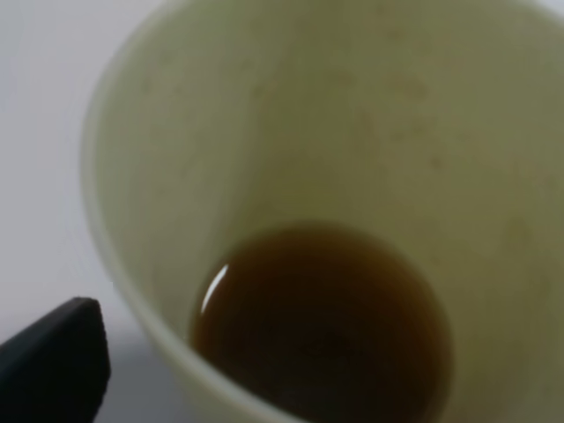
Seen from the camera, the point at (67, 290) lies at a depth of 17.6 cm.
